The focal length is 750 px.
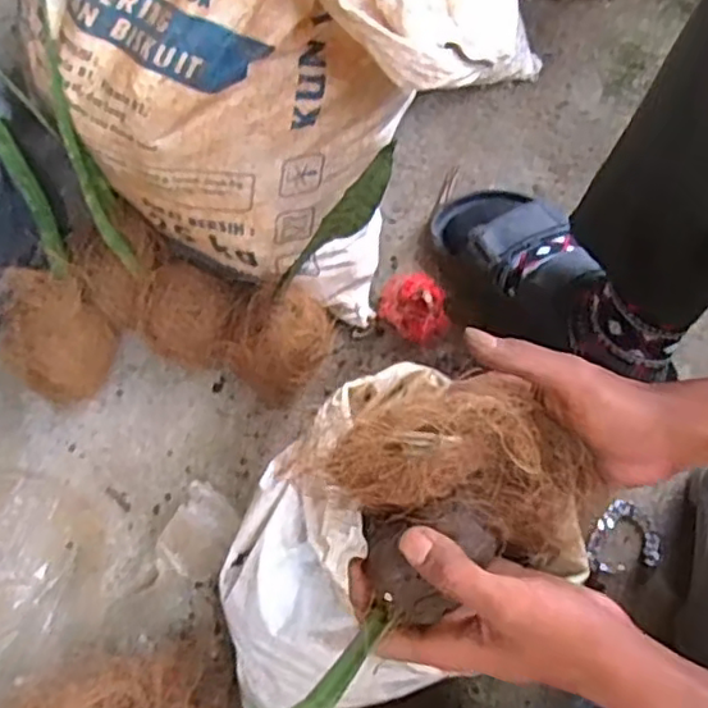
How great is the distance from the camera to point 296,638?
551 mm

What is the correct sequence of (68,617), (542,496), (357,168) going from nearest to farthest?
(542,496) → (357,168) → (68,617)

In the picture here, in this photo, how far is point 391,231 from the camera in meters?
0.725

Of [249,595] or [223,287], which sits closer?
[249,595]

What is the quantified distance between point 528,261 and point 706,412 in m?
0.293

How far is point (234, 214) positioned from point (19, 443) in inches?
11.87

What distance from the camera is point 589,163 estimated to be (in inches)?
28.40

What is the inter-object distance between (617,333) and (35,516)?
510 millimetres

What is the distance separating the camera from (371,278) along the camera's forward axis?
2.263 feet

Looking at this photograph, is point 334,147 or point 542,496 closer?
point 542,496

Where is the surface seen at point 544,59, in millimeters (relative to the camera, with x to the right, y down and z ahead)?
(196, -303, 743)

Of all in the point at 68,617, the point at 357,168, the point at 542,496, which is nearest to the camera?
the point at 542,496

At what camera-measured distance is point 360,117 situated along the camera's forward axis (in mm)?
564

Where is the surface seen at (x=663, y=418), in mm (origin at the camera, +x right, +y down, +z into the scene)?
(160, 33, 380)

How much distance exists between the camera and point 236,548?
1.965ft

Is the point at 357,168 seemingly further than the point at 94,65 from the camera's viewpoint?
Yes

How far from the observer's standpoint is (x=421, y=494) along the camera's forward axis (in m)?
0.387

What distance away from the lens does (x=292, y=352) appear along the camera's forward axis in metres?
0.621

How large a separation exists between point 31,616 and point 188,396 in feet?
0.708

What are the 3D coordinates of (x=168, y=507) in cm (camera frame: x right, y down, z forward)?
(-16.3, 13.5, 68.9)

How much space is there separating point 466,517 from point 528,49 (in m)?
0.531

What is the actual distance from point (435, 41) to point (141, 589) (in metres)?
0.506

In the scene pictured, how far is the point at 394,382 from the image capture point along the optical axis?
0.567 meters
